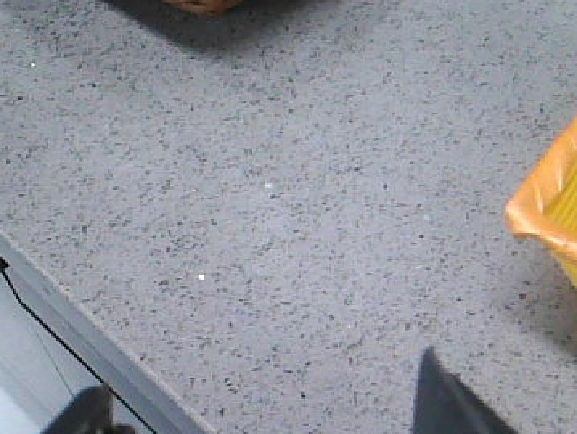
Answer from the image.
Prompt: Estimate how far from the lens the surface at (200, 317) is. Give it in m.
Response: Roughly 0.359 m from the viewpoint.

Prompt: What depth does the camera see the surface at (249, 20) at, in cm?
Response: Roughly 47.9 cm from the viewpoint.

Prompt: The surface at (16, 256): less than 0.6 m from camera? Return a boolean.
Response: true

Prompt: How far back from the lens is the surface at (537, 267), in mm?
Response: It's roughly 373 mm from the lens.

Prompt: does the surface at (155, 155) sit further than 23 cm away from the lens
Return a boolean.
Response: true

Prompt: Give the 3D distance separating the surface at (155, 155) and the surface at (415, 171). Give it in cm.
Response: Around 13.6 cm.

